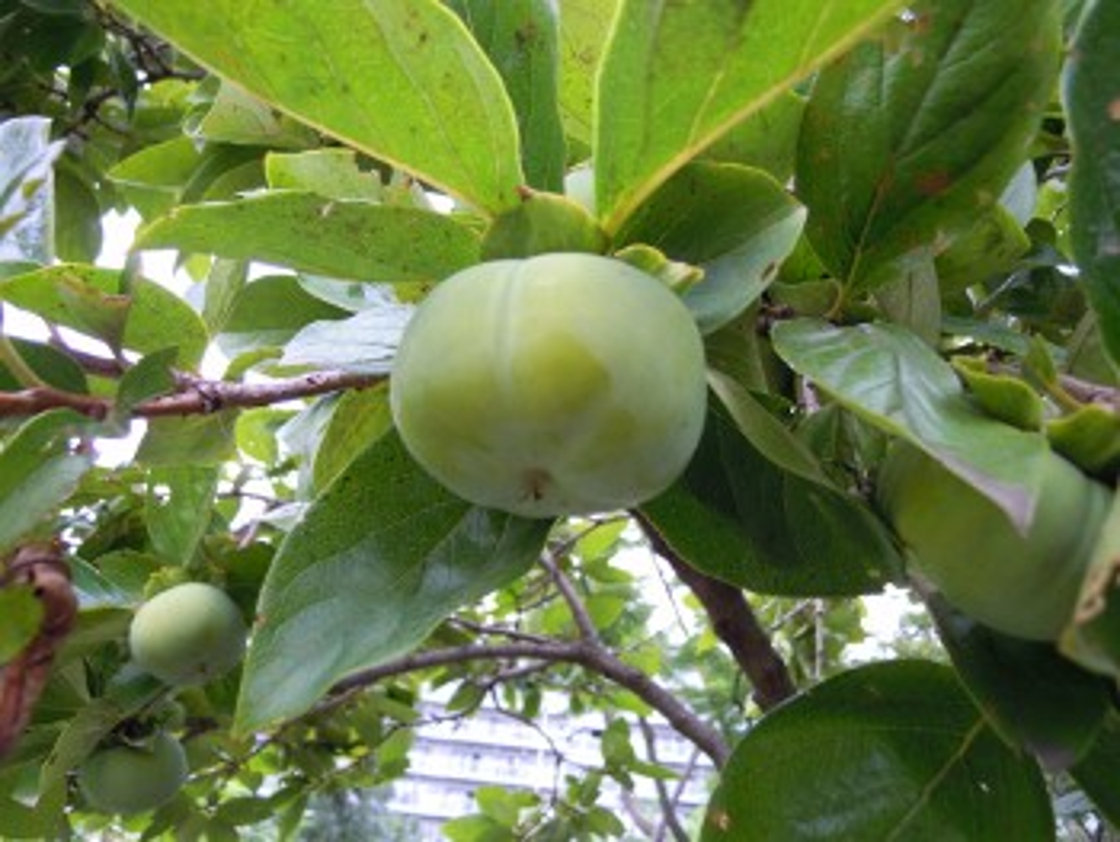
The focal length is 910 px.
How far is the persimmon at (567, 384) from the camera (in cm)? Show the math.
Edge pixels: (390, 384), (706, 384)
Actual size ≈ 6.5 cm
Apparent size = 706 - 390 = 316 px
Depth = focal length * actual size / apparent size = 910 * 6.5 / 316 = 18.7 cm
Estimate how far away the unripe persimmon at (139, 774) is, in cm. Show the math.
Edge pixels: (78, 789), (187, 764)
Actual size ≈ 6.1 cm
Apparent size = sqrt((187 - 78)^2 + (789 - 764)^2) = 112 px
Depth = focal length * actual size / apparent size = 910 * 6.1 / 112 = 49.6 cm
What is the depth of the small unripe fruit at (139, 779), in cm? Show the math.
Edge pixels: (78, 789), (187, 763)
Actual size ≈ 6.1 cm
Apparent size = sqrt((187 - 78)^2 + (789 - 763)^2) = 112 px
Depth = focal length * actual size / apparent size = 910 * 6.1 / 112 = 49.6 cm
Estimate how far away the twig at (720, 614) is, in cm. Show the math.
Edge pixels: (639, 513), (771, 707)
Actual size ≈ 11.7 cm
Apparent size = sqrt((771 - 639)^2 + (707 - 513)^2) = 235 px
Depth = focal length * actual size / apparent size = 910 * 11.7 / 235 = 45.3 cm
